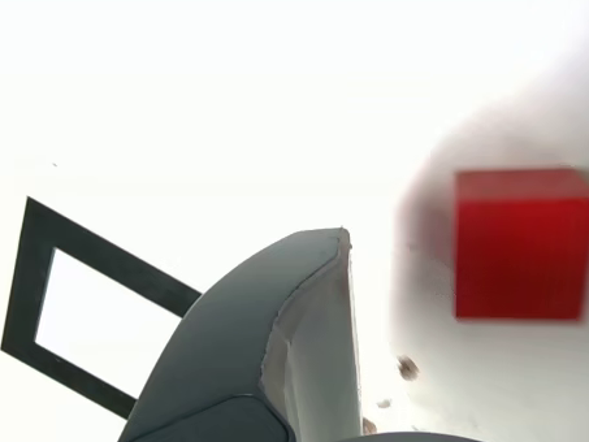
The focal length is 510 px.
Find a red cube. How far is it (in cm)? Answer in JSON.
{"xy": [527, 242], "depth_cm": 14.8}
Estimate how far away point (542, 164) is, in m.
0.174
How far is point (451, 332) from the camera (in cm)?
20.8
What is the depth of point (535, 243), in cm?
14.8
